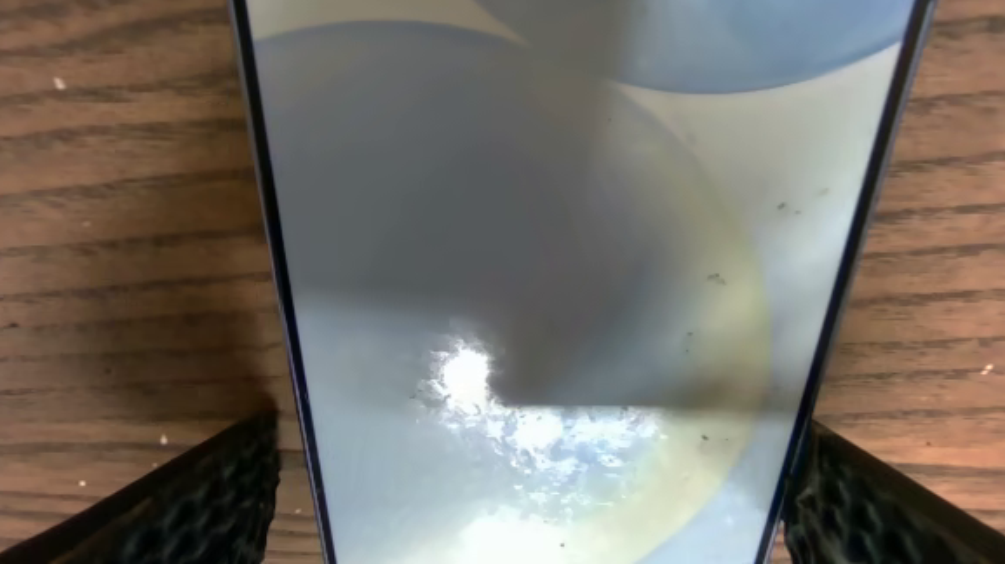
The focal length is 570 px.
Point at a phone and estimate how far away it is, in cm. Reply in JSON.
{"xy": [572, 119], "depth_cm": 7.1}
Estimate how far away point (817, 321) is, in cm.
8.4
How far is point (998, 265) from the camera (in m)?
0.082
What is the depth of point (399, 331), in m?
0.083
